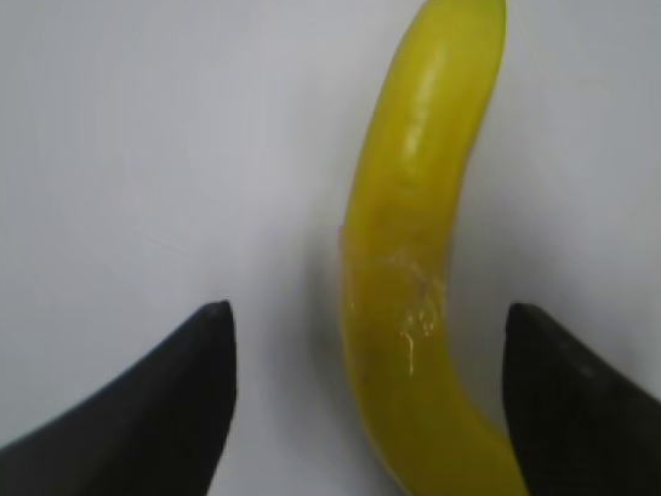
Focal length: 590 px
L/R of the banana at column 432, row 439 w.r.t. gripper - right
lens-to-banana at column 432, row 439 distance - 16 centimetres
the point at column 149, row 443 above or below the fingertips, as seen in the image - below
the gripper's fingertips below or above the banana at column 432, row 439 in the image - above
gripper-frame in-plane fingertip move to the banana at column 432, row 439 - 2 centimetres right / 4 centimetres down
